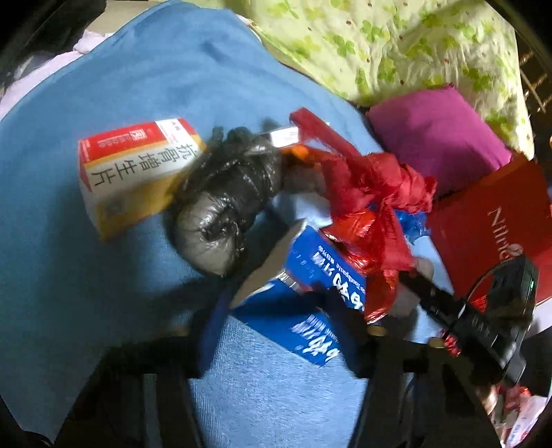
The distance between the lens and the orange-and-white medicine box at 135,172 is 4.4 in.
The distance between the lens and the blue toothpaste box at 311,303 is 4.1 in.
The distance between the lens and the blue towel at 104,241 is 3.6 in.
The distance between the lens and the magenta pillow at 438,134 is 13.5 in.
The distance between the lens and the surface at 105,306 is 3.1 in.
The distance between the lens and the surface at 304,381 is 4.2 in.
